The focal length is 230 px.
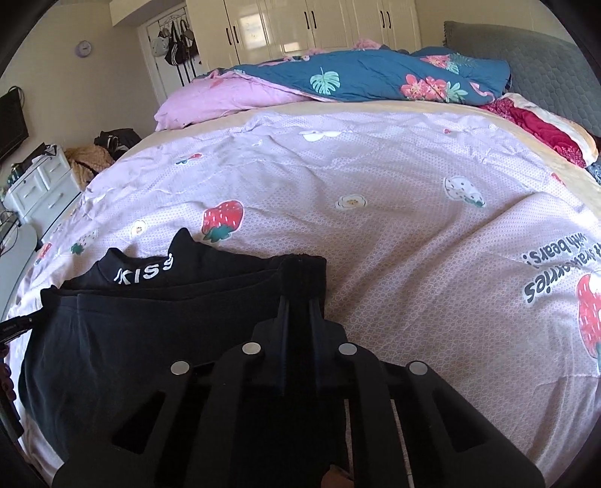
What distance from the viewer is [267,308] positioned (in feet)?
0.492

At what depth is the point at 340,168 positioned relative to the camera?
0.294m

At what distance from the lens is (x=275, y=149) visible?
37.5cm

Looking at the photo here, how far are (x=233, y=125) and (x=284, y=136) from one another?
1.219ft

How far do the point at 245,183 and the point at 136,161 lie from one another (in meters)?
0.406

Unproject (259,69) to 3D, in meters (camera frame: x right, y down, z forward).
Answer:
(-0.170, -0.767, 0.771)

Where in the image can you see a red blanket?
(541, 131)

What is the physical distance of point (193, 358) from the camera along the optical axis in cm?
13.2

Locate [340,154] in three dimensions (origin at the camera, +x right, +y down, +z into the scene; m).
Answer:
(0.062, -0.139, 0.323)

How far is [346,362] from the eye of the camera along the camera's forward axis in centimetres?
7.2

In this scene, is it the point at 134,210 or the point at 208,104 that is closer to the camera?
the point at 134,210

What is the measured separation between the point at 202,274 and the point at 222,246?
0.143ft

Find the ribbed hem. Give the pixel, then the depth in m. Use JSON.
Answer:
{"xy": [304, 274], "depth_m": 0.163}

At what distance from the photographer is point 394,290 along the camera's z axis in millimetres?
154

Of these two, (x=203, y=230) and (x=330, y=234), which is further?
(x=203, y=230)

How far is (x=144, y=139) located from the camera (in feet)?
3.270

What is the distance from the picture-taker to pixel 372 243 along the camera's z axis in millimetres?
189

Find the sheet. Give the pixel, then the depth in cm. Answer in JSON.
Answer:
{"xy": [394, 244], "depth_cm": 18.2}

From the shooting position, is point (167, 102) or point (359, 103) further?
point (167, 102)

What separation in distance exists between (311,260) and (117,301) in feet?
0.639
